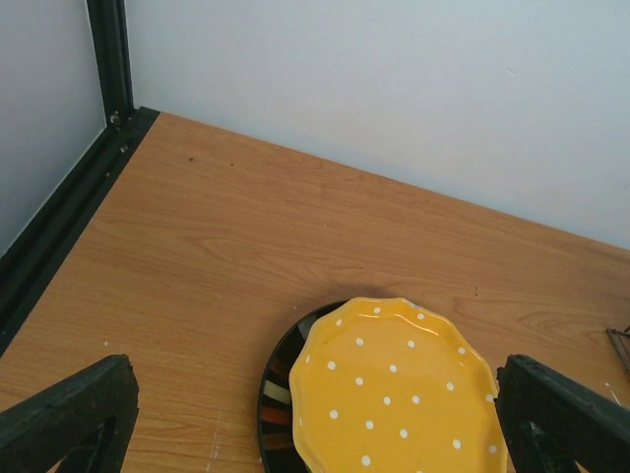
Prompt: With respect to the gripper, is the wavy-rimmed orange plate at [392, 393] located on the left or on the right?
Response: right

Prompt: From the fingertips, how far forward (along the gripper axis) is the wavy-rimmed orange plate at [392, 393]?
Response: 18.1 cm

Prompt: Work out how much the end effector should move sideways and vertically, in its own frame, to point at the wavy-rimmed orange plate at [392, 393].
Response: right: 6.8 cm, down: 19.7 cm

